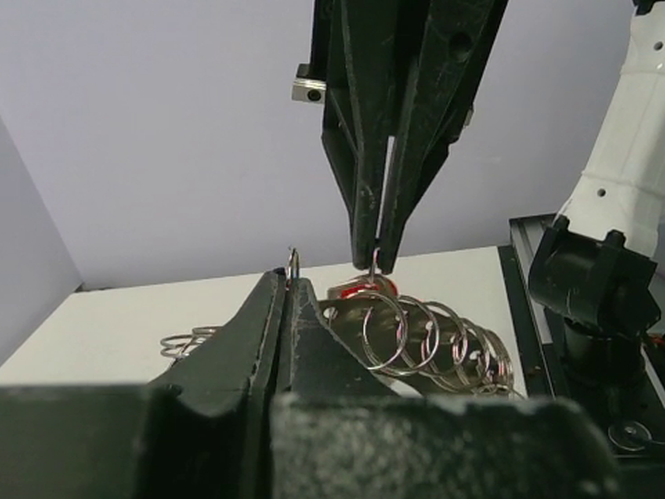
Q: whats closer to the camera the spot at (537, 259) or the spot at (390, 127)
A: the spot at (390, 127)
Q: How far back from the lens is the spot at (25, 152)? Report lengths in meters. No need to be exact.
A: ~0.84 m
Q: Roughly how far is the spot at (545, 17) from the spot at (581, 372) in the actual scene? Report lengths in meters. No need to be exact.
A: ~0.41 m
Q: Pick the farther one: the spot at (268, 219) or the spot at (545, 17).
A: the spot at (268, 219)
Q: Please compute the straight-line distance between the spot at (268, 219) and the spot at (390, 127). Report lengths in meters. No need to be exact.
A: ~0.66 m
